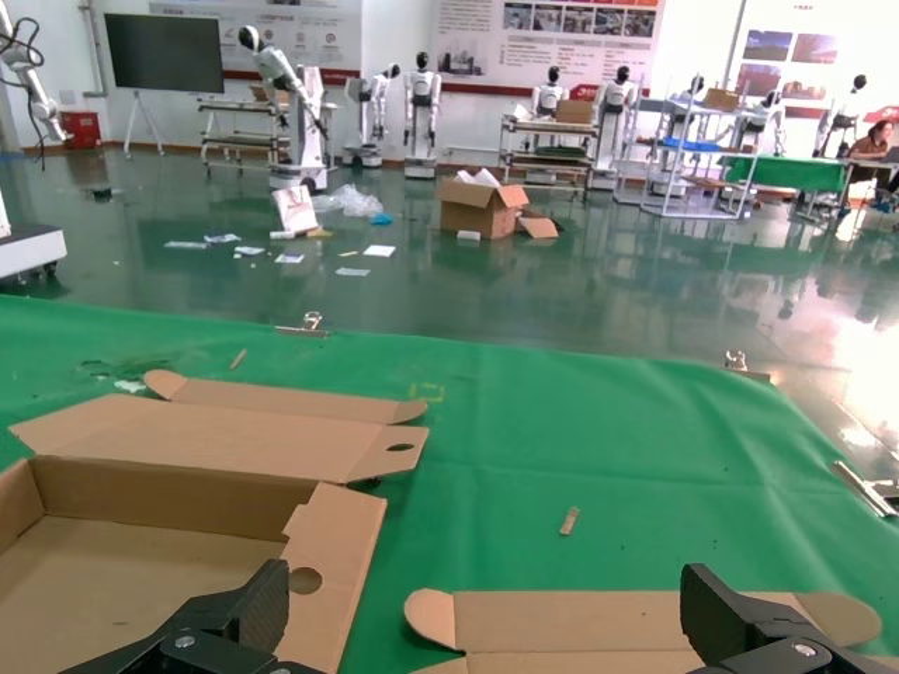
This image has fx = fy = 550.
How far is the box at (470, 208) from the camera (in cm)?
419.2
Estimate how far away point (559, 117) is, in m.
5.309
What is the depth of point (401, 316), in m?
2.811
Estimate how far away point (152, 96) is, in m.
5.676
